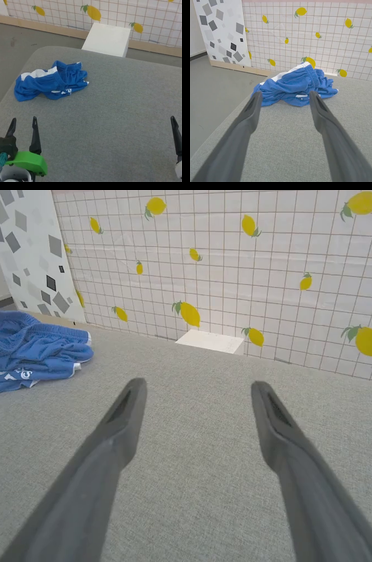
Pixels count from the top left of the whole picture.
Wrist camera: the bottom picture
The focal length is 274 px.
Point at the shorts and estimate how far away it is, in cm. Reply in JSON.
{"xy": [12, 354], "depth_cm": 35.5}
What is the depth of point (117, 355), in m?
0.450
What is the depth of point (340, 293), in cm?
75.1
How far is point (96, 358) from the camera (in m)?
0.446
